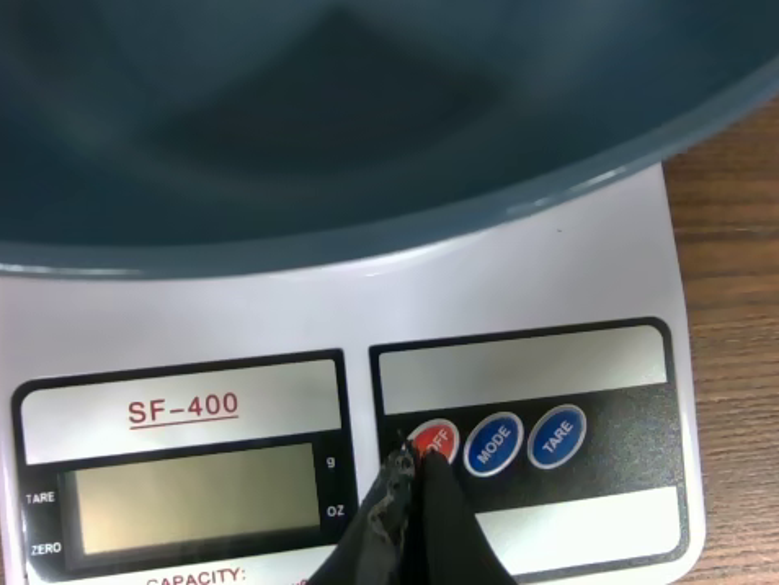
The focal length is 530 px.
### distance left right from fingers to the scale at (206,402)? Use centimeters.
4.6 centimeters left, more or less.

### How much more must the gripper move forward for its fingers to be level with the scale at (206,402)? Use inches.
Still 0.8 inches.

